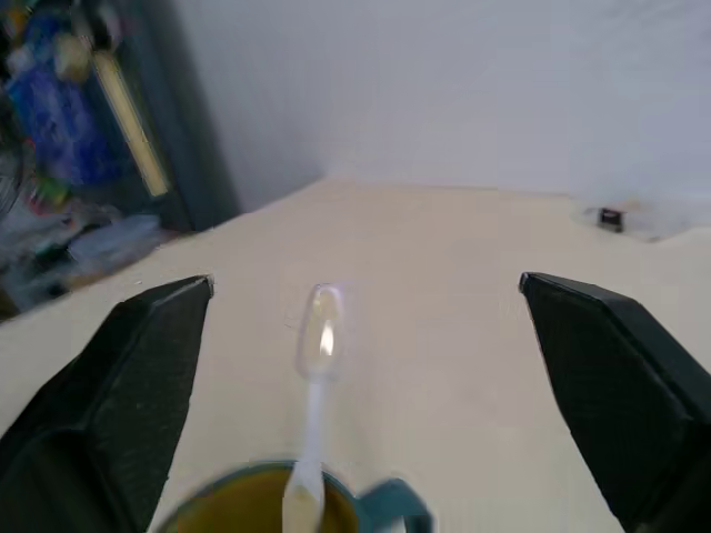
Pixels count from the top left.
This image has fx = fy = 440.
How much distance separates the camera from the spot at pixel [328, 501]? (Unit: centimeters) Tell me briefly.
=> It's 19.1 cm away.
Say the depth of the spot at pixel [640, 364]. (Unit: centimeters) Tell me briefly.
=> I'd estimate 6.4 cm.
How far does the spot at pixel [558, 337] lie from the point of view of this shot? (Unit: centimeters) Tell me briefly.
=> About 8.8 cm from the camera.
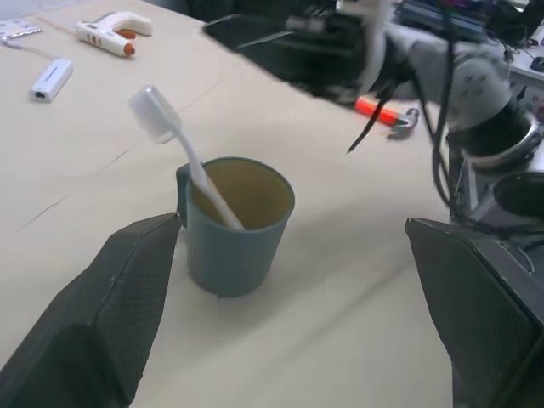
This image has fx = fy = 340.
How much distance separates the camera from the spot at pixel [388, 137]? (Unit: centimeters) Tell me briefly.
=> It's 55.3 cm away.
Say the depth of the toothbrush located at [198, 173]. (Unit: centimeters) Tell me briefly.
=> I'd estimate 24.0 cm.
How far does the spot at pixel [476, 389] lie from the point of view of this shot? (Unit: centimeters) Tell me briefly.
=> About 6.8 cm from the camera.
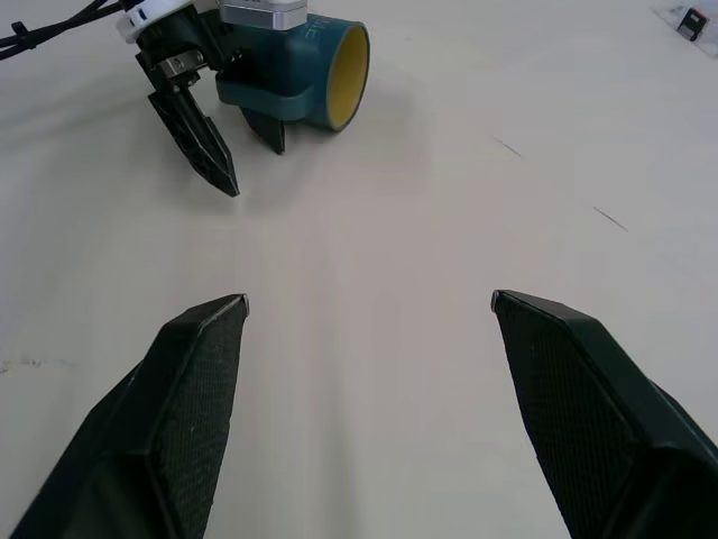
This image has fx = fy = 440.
How much distance separates the camera from the mug located at [310, 70]? (Unit: centimeters) Tell me briefly.
=> It's 26.3 cm away.
Say the depth of the spot at pixel [192, 341]. (Unit: centimeters) Tell me briefly.
=> I'd estimate 7.1 cm.
How far does the spot at pixel [313, 366] lie from the point of view of this shot? (Unit: centimeters) Tell me briefly.
=> About 21.8 cm from the camera.
